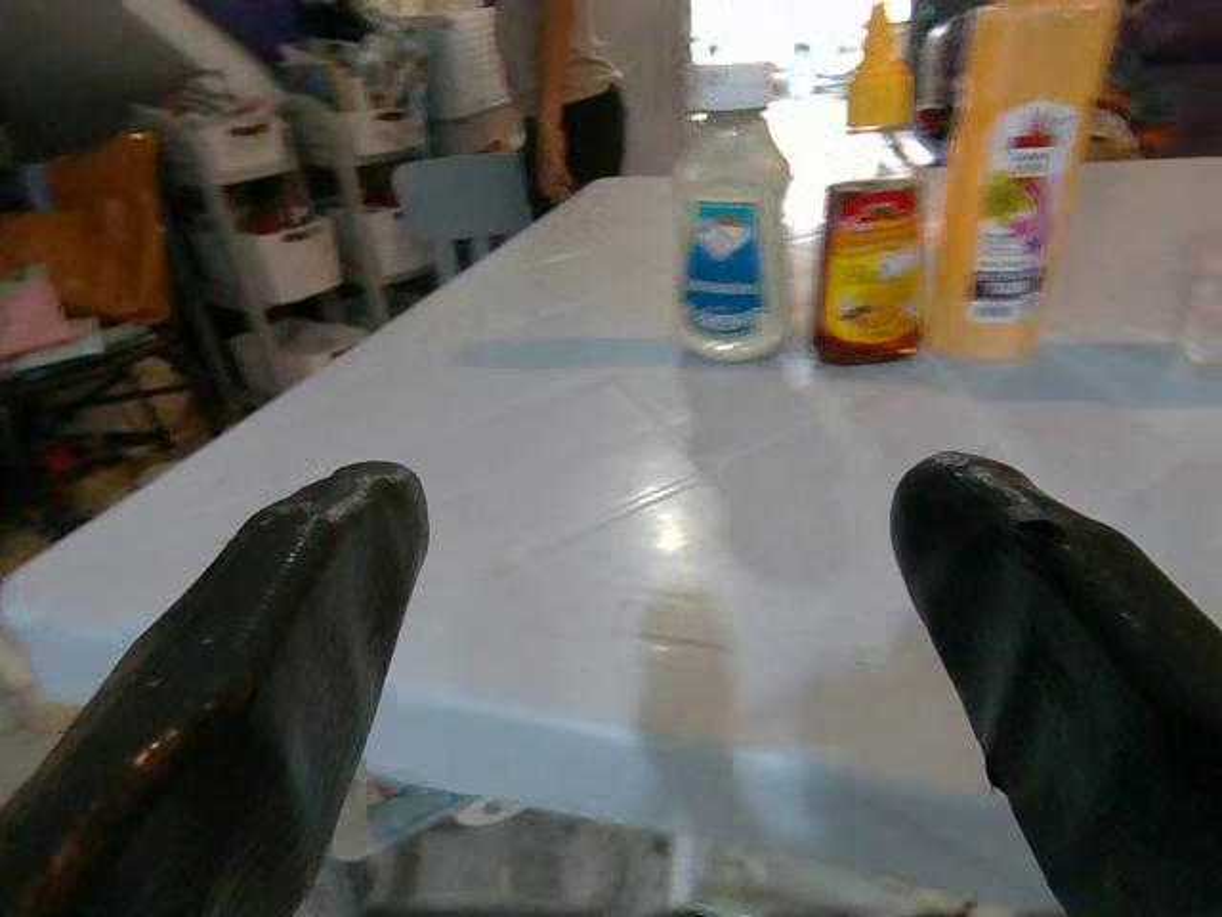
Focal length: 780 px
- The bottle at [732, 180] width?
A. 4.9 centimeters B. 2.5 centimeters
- A
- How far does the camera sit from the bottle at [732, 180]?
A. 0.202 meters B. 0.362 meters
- B
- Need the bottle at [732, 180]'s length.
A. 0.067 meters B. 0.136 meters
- B
